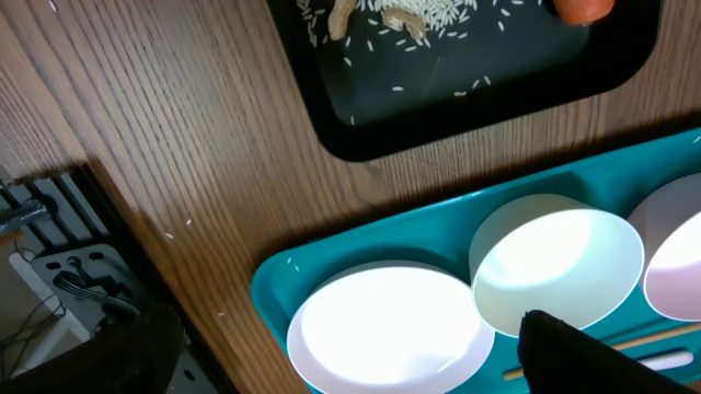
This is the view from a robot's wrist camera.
My fingers reach the thin wooden stick @ [641, 343] once I move 29.2 cm to the right, 21.5 cm down and 18.5 cm forward.
The axial distance from the jaws to the teal tray @ [609, 180] is 17.6 cm.
The teal tray @ [609, 180] is positioned to the gripper's right.
